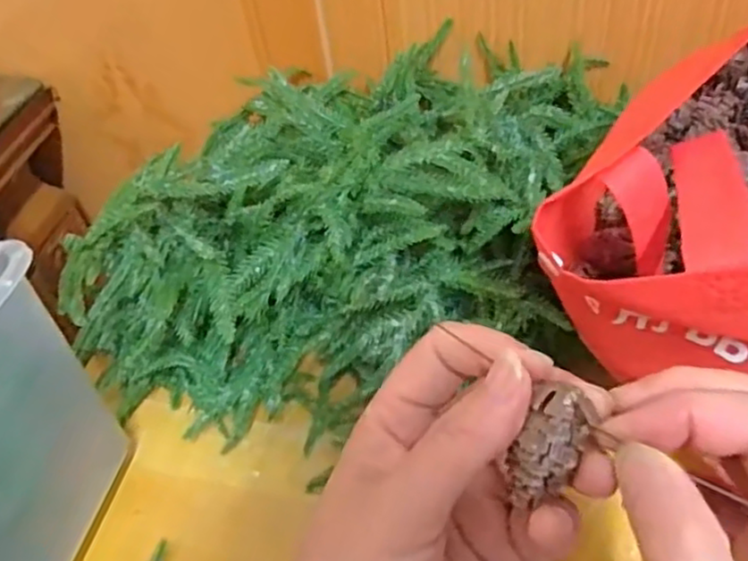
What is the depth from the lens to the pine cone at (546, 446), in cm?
18.8
